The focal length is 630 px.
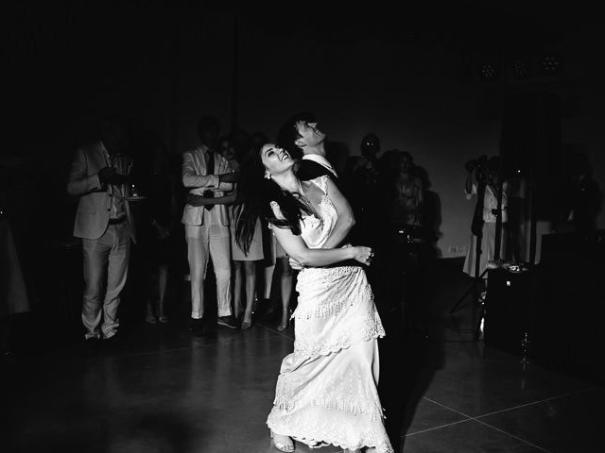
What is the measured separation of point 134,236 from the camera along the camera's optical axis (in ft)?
16.1

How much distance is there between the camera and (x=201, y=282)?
5414 millimetres

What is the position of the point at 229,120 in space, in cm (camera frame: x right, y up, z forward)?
(-85, 123, 725)

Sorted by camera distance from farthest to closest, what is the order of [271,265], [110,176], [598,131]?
[598,131], [271,265], [110,176]

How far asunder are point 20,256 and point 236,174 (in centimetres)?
185

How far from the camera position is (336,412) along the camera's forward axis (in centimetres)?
308

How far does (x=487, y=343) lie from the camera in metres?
5.34

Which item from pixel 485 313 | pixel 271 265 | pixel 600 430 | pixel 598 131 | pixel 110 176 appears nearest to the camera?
pixel 600 430

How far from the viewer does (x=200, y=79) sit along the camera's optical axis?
275 inches

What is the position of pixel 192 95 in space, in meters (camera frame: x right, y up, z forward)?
(-1.22, 1.45, 6.92)

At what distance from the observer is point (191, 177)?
530cm

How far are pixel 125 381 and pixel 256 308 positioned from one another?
2303mm

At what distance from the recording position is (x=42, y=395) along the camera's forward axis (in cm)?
391

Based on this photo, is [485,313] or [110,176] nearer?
[110,176]

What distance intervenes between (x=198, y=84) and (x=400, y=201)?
8.62 ft

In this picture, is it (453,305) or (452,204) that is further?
(452,204)

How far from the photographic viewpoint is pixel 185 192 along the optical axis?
6.25 m

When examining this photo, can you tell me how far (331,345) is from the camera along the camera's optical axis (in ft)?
9.86

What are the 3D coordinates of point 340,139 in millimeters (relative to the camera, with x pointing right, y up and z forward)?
(509, 1173, 8453)

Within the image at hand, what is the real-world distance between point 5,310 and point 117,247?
36.0 inches

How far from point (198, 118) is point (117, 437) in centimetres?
433

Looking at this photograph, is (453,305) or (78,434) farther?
(453,305)

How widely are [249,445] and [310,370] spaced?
22.8 inches
